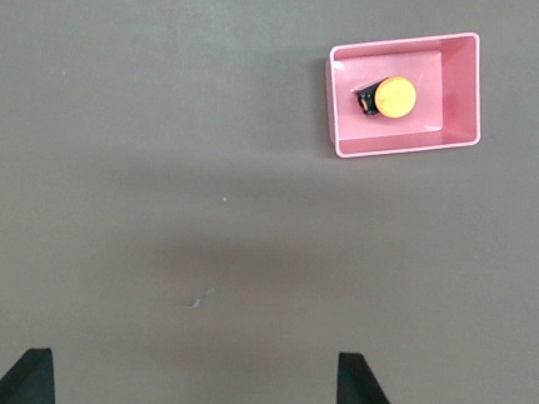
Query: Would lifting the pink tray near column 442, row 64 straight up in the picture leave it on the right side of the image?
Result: Yes
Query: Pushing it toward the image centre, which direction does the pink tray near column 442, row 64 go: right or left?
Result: Left
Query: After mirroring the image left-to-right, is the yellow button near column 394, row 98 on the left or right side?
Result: Left
